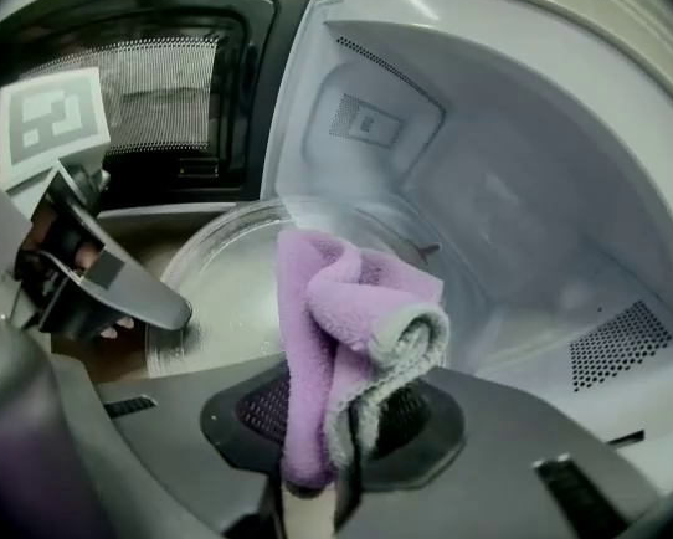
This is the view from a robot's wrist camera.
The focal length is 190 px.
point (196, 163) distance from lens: 0.161 m.
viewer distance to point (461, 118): 0.211 m.
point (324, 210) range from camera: 0.214 m.
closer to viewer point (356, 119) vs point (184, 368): Point (184, 368).
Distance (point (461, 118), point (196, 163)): 0.375 m.
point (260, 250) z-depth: 0.168 m.
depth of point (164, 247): 0.166 m.
